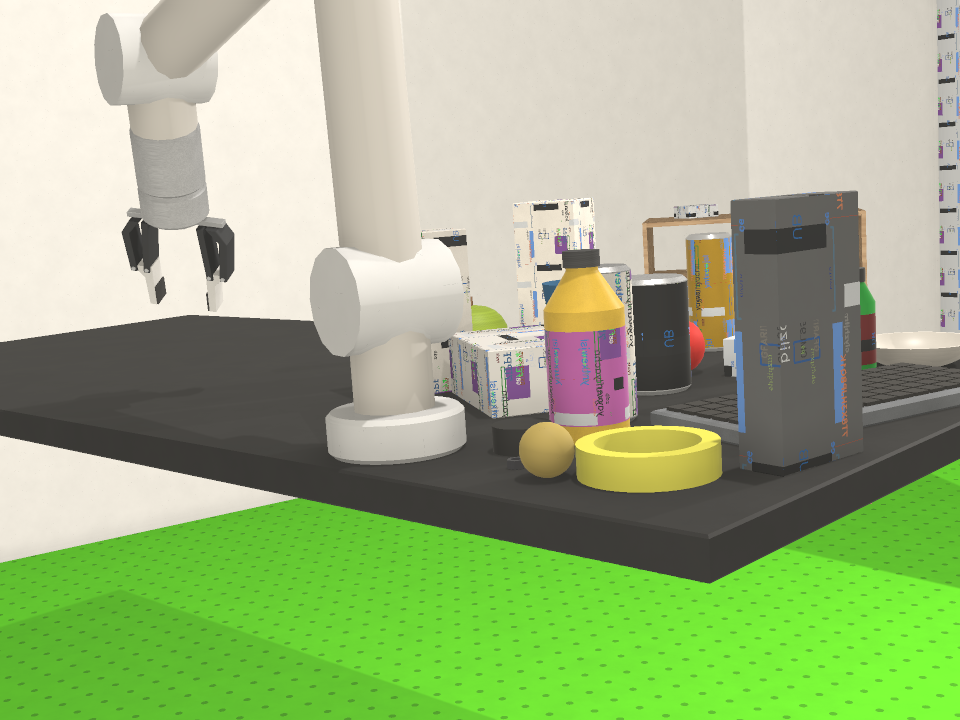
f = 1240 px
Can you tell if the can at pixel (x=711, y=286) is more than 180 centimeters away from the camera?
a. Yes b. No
b. No
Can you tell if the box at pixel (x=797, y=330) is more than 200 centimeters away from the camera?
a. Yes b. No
b. No
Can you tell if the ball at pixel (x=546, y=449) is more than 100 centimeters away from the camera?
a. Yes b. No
b. No
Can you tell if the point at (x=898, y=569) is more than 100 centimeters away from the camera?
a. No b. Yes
b. Yes
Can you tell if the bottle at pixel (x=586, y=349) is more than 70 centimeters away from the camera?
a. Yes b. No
a. Yes
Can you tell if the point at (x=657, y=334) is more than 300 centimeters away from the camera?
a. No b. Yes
a. No
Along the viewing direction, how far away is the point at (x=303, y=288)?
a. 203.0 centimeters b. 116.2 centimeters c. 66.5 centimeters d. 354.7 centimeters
d. 354.7 centimeters
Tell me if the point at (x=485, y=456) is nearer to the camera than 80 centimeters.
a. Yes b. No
b. No
